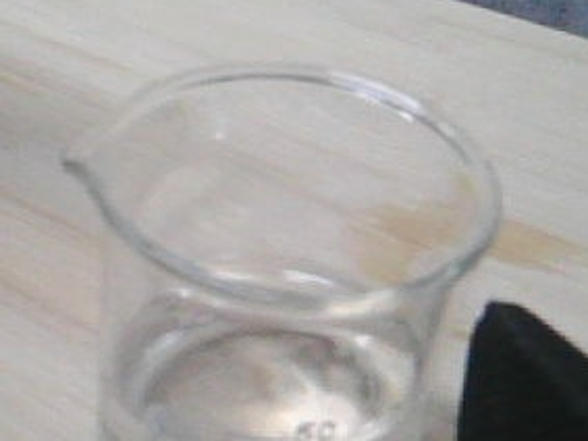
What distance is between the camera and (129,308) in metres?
0.16

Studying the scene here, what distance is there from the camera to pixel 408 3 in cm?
30.0

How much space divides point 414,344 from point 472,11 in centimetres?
15.9

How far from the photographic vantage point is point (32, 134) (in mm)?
223

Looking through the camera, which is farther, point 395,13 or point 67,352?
point 395,13

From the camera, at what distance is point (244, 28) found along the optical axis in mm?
277

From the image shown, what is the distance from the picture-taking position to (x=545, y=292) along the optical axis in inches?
7.83

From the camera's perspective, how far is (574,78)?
27.1 centimetres

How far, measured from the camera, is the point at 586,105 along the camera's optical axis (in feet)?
0.85

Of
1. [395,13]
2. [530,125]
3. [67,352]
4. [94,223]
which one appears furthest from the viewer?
[395,13]

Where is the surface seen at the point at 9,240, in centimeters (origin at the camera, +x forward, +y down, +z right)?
(19.3, 0.4, -5.5)

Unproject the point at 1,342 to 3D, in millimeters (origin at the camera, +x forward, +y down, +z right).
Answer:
(172, 20, -49)

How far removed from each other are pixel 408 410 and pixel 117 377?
0.146ft

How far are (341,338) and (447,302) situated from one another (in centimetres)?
3.7

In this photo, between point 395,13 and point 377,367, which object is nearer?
point 377,367

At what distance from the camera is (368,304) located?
162 millimetres

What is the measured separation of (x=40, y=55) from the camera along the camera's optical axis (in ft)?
0.83

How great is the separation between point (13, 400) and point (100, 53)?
11.9 centimetres

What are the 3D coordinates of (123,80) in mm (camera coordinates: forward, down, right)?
(247, -34, -42)

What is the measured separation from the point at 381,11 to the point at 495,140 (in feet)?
0.23

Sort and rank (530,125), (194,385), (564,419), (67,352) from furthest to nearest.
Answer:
(530,125)
(67,352)
(194,385)
(564,419)

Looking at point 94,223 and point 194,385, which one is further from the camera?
point 94,223

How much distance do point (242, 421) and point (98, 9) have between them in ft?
0.53
